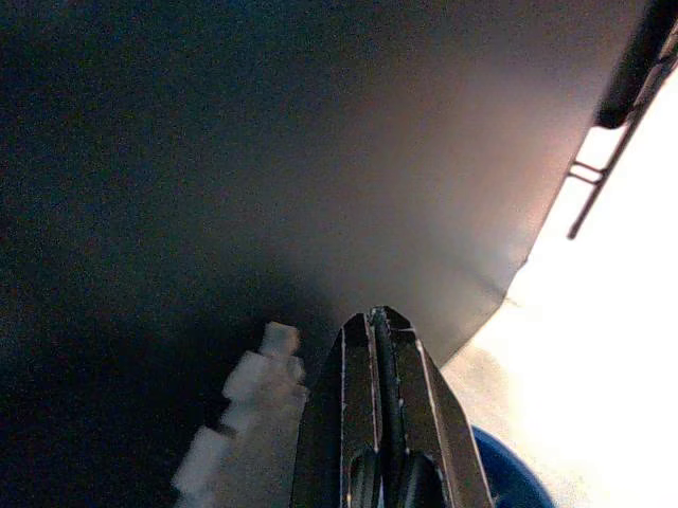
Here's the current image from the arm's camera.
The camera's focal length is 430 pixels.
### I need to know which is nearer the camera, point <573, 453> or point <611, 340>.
point <573, 453>

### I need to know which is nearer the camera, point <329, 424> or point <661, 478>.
point <329, 424>

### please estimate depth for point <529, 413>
73.9 cm

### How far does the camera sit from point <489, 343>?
82.3 cm

